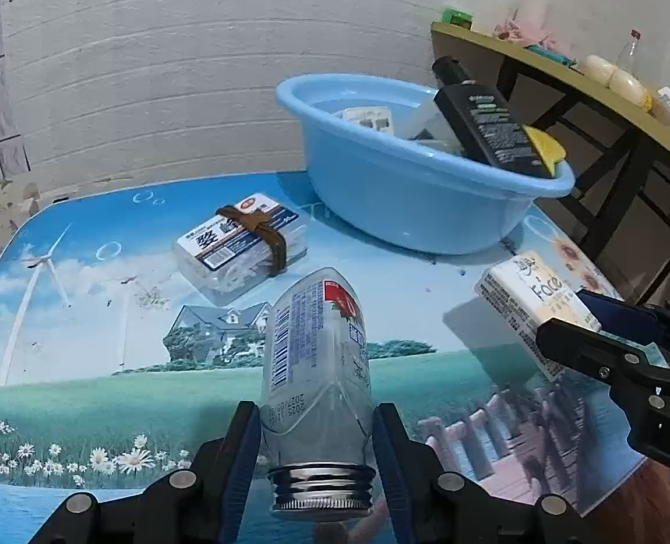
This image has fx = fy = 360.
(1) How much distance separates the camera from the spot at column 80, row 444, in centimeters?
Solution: 12.5
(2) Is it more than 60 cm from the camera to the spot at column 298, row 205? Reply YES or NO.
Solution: NO
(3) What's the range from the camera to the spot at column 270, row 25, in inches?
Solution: 22.6
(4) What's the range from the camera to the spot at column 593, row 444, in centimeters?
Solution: 16.3
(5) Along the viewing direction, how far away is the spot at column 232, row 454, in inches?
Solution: 3.1
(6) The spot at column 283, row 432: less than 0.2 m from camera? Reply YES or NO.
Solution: YES
